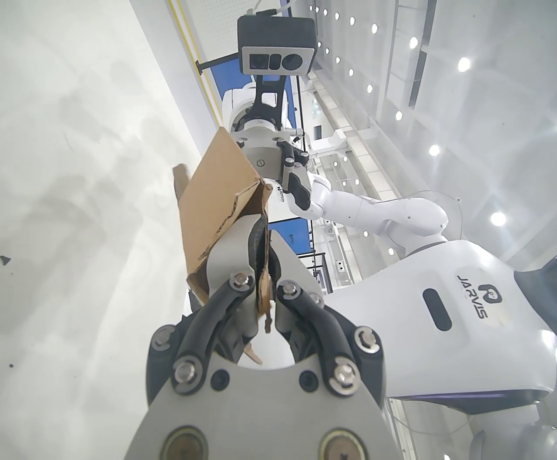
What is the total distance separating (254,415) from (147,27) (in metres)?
2.44

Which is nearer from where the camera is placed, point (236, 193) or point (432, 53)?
point (236, 193)

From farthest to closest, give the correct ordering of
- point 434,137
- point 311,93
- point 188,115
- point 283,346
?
1. point 311,93
2. point 434,137
3. point 188,115
4. point 283,346

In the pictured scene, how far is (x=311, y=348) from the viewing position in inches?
2.92

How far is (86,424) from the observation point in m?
0.18

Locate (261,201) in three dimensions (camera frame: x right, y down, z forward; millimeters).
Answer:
(-3, -19, 125)

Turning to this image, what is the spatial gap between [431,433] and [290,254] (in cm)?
622.1

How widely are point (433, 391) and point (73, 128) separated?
62.4 cm

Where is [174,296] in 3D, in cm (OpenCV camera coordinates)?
(-16.6, 11.4, 37.5)

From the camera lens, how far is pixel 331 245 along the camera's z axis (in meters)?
5.36

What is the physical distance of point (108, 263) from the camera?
0.822 ft

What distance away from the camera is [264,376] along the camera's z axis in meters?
0.06

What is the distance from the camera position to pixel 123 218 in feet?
0.94

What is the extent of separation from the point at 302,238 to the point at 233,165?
3.92m

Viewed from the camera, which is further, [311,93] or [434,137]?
[311,93]

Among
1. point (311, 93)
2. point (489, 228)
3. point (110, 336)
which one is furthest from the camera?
point (311, 93)

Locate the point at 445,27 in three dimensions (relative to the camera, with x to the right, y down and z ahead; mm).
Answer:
(2937, -3365, 2953)

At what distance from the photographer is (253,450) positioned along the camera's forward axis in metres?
0.04

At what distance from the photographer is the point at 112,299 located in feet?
0.80

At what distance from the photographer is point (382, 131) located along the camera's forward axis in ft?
16.66

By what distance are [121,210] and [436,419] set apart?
20.468ft

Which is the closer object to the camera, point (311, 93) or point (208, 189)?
point (208, 189)

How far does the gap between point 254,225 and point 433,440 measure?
635.4 cm
